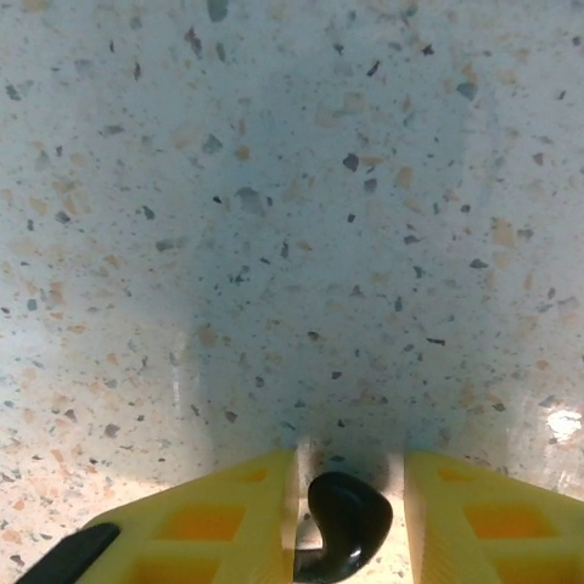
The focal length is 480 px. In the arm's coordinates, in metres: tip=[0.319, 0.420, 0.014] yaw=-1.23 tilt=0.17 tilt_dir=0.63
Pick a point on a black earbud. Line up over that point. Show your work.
Black earbud: at (344, 523)
Spot straight below the gripper: (350, 473)
Offset right in the picture ≈ 0.000 m
Offset up in the picture ≈ -0.003 m
Picture right, in the arm's axes = (cos(yaw), sin(yaw)) = (cos(-1.23), sin(-1.23)) = (0.334, -0.942)
Picture up, in the arm's axes = (-sin(yaw), cos(yaw)) = (0.942, 0.334)
Move = offset right * picture right + offset up * picture up = 0.000 * (0.334, -0.942) + (-0.003) * (0.942, 0.334) = (-0.003, -0.001) m
New position = tip + move = (0.319, 0.420) + (-0.003, -0.001) = (0.316, 0.419) m
Length of the move = sqrt((-0.003)^2 + (-0.001)^2) = 0.003 m
Lined up already (within 0.02 m)? 0.003 < 0.02, so yes
